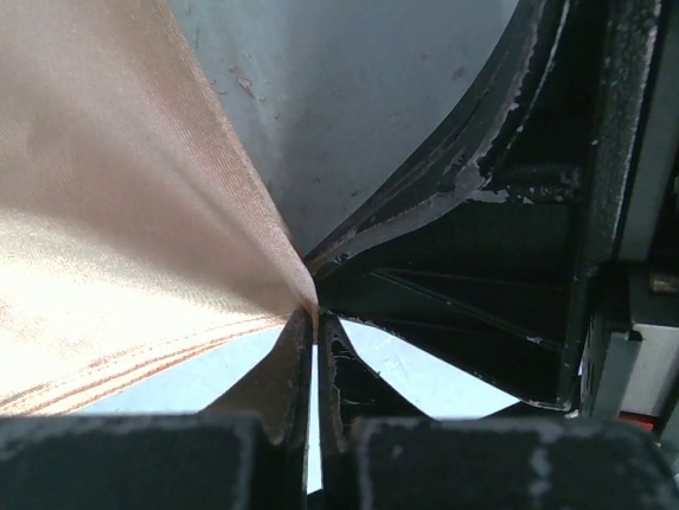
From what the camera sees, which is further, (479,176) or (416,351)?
(416,351)

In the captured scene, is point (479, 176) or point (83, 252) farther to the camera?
point (83, 252)

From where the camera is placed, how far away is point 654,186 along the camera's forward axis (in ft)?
0.231

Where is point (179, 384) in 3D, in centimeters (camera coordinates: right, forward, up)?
(-5.7, 17.8, -4.6)

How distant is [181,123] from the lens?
0.416ft

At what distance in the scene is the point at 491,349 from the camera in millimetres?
129

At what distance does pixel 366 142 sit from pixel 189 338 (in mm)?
85

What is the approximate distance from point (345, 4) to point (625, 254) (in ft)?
0.282

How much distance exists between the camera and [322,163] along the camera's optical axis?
146 millimetres

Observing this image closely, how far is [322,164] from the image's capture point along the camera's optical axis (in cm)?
14.6

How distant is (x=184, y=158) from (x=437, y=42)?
2.88 inches

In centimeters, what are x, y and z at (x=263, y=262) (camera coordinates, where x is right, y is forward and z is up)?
(-2.3, 15.3, -0.2)

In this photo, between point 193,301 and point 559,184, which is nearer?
point 559,184

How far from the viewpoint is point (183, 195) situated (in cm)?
13.7

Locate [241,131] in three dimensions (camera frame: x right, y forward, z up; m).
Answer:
(-0.026, 0.134, 0.033)

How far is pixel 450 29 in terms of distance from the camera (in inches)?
5.28

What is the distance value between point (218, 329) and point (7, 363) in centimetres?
6.5

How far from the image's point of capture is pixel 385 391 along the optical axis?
0.286ft

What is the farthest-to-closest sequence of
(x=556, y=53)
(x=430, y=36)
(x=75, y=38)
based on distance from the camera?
1. (x=430, y=36)
2. (x=75, y=38)
3. (x=556, y=53)

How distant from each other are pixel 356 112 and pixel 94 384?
12.3 centimetres

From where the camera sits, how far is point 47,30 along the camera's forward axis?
0.353 feet

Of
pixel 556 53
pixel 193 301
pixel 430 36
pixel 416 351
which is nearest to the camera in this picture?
pixel 556 53
